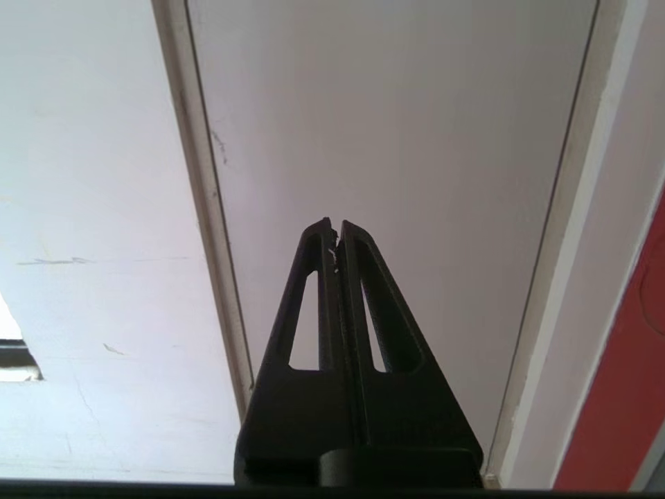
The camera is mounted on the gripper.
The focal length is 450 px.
**Question:** Tell me the distance from the camera to the spot at (226, 31).
**Answer:** 59.1 cm

**Question:** Is the camera closer to the plain white wall panel at pixel (391, 139) than to the spot at (113, 25)?
**Answer:** no

**Question:** For my depth test, please say which of the spot at (341, 49) and the spot at (26, 338) is the farther object.
**Answer:** the spot at (26, 338)

**Question:** The spot at (248, 246) is how far from the camera?
**Answer:** 75.2 cm

**Question:** Measure the straight-line distance from the plain white wall panel at pixel (391, 139) to the spot at (26, 338).
**Answer:** 76.0 cm

**Question:** Let me know the depth of the spot at (19, 345).
**Answer:** 89.2 cm

**Question:** What is the distance between the camera and the spot at (117, 464)?
**Answer:** 100.3 cm

**Question:** Taking depth into account, what's the distance between the spot at (226, 31) and the spot at (248, 246)?
**Answer:** 32.7 cm

